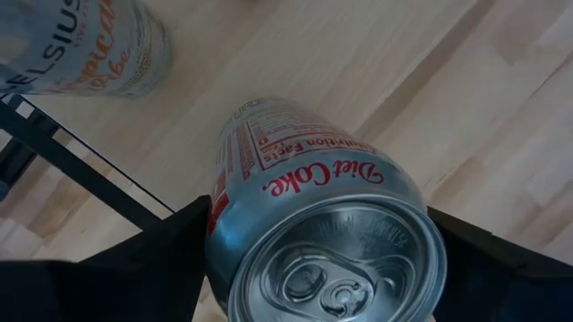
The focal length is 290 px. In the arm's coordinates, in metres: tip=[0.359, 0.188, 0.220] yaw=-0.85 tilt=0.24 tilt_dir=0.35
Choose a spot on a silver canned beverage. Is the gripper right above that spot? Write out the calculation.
Silver canned beverage: at (327, 253)
Going straight down, the gripper lands at: (315, 214)
Gap right in the image ≈ -0.005 m (measured parallel to the ground, though from here the point appears right of the landing spot)
Gap up in the image ≈ 0.004 m
Image right, in the arm's axes = (cos(yaw), sin(yaw)) = (cos(-0.85), sin(-0.85)) = (0.660, -0.751)
Image up, in the arm's axes = (-sin(yaw), cos(yaw)) = (0.751, 0.660)
Move = gap right × image right + gap up × image up = -0.005 × (0.660, -0.751) + 0.004 × (0.751, 0.660) = (0.000, 0.006) m
New position = tip + move = (0.359, 0.188) + (0.000, 0.006) = (0.359, 0.194) m
Length of the move = √(0.000² + 0.006²) = 0.006 m
Lined up (within 0.02 m)? 0.006 < 0.02, so yes
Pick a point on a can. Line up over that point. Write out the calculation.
Can: at (86, 48)
Going straight down, the gripper lands at: (315, 214)
Gap right in the image ≈ -0.073 m
Gap up in the image ≈ 0.058 m
Image right, in the arm's axes = (cos(yaw), sin(yaw)) = (cos(-0.85), sin(-0.85)) = (0.660, -0.751)
Image up, in the arm's axes = (-sin(yaw), cos(yaw)) = (0.751, 0.660)
Move = gap right × image right + gap up × image up = -0.073 × (0.660, -0.751) + 0.058 × (0.751, 0.660) = (-0.005, 0.093) m
New position = tip + move = (0.359, 0.188) + (-0.005, 0.093) = (0.354, 0.281) m
Length of the move = √((-0.005)² + 0.093²) = 0.093 m
Lined up to begin with (within 0.02 m)? 0.093 ≥ 0.02, so no
